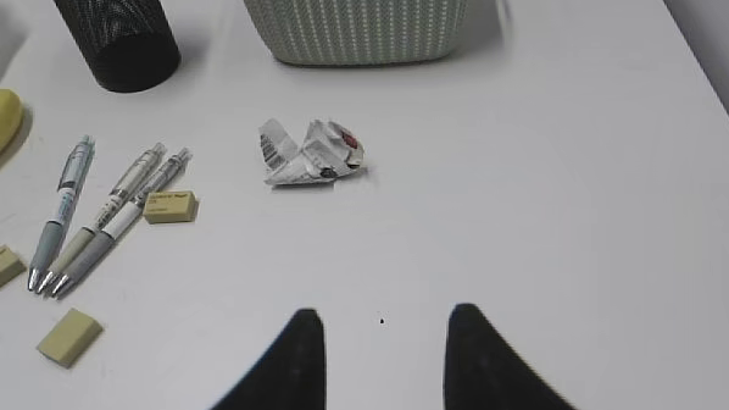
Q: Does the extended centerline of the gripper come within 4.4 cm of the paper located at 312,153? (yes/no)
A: No
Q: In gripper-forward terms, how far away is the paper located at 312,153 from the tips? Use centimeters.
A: 33.6 cm
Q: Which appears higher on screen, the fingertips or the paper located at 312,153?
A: The paper located at 312,153
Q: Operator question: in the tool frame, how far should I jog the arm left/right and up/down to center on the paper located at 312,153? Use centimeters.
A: Left 5.0 cm / down 6.0 cm
